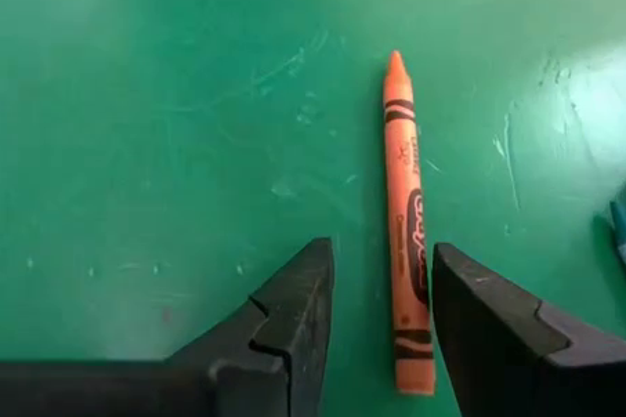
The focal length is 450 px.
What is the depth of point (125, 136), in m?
0.104
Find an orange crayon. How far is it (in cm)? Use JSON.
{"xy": [406, 222], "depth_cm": 10.4}
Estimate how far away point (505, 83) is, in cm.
13.2
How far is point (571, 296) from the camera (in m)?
0.113
